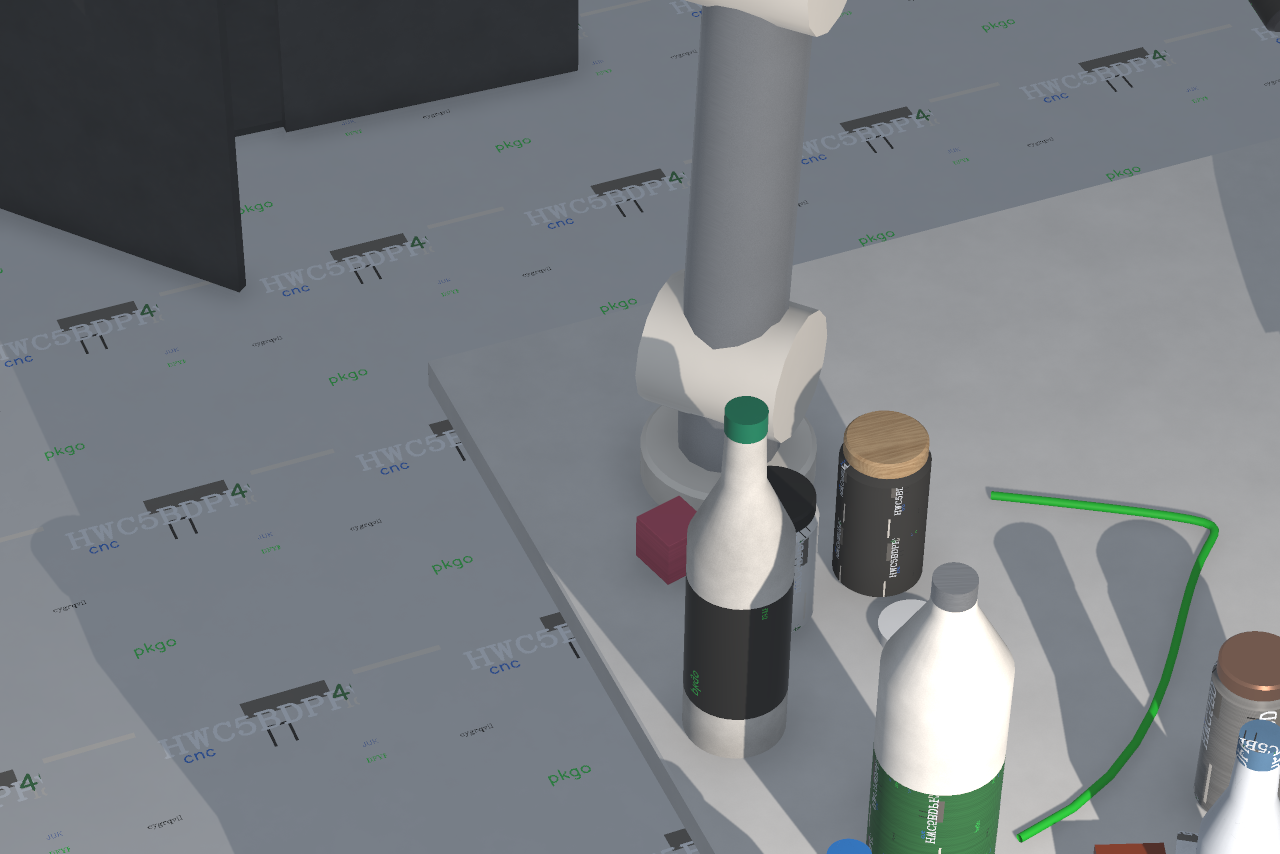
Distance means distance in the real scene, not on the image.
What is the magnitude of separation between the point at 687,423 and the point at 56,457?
1.225 m

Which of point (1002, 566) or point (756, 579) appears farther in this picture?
point (1002, 566)

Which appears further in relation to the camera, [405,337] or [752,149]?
[405,337]

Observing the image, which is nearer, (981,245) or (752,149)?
(752,149)

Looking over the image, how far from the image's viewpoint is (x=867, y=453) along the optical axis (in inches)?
107.21

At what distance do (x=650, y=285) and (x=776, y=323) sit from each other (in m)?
1.335

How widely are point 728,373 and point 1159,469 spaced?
1.237ft

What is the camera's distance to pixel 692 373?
2.789 metres

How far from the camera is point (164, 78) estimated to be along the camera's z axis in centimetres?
393.6

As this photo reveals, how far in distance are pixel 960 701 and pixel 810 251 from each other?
180.3 centimetres

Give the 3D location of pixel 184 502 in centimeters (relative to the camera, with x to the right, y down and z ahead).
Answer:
(-47.0, 7.8, 383.6)

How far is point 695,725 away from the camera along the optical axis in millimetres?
2677

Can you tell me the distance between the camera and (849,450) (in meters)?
2.728

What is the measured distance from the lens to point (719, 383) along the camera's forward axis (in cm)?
278.3

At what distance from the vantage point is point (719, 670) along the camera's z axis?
262.4 cm

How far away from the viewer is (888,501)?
8.967 feet

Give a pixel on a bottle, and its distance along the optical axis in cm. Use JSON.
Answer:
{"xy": [739, 599], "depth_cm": 257.4}

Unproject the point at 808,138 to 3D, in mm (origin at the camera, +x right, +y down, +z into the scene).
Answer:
(196, -335, 4312)
